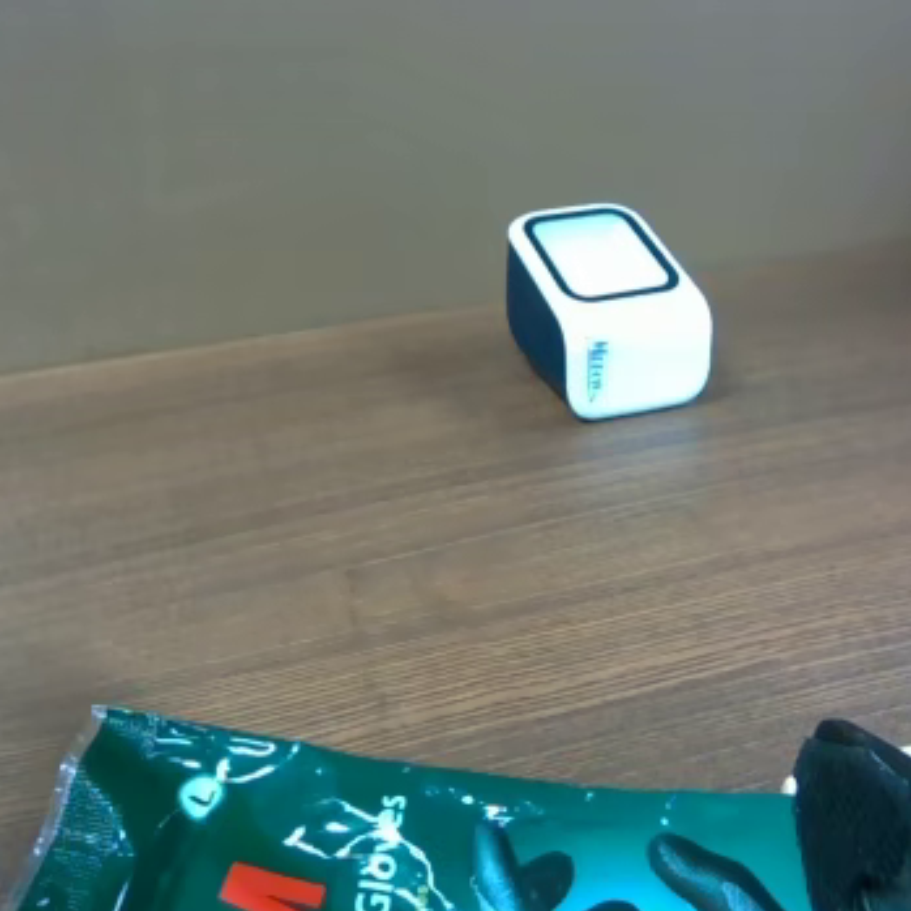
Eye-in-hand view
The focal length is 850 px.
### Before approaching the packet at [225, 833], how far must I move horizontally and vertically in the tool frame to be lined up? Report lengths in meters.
The gripper should go 0.042 meters left and 0.138 meters down.

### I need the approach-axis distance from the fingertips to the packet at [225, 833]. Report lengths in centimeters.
11.0 centimeters ahead.

